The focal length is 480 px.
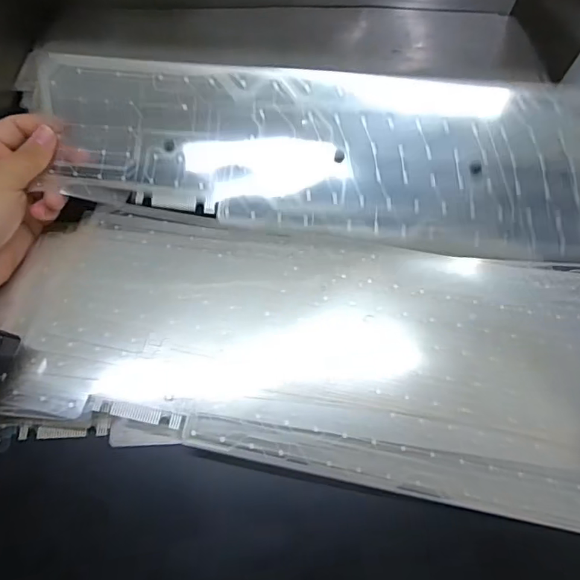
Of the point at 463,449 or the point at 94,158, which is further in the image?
the point at 94,158

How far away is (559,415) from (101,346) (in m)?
0.309

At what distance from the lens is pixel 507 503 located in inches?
12.14

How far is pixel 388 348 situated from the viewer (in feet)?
1.079

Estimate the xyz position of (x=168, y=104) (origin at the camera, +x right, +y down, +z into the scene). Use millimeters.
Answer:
(-90, -138, 345)

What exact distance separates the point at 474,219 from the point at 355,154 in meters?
0.094

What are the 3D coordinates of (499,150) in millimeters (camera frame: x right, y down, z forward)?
(143, -96, 320)

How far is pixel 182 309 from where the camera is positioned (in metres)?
0.343

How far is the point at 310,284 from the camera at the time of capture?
1.132 ft

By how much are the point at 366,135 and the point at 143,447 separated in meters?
0.263

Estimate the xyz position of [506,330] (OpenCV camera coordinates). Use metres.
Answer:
(0.151, 0.027, 0.335)

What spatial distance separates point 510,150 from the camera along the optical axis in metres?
0.319

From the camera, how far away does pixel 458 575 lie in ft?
0.993

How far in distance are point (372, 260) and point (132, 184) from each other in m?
0.185

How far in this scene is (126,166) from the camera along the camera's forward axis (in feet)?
1.156

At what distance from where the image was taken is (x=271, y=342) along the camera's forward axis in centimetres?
33.1

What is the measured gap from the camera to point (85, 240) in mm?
366

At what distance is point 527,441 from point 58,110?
0.402m

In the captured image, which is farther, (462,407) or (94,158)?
(94,158)

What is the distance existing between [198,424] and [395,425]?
126mm
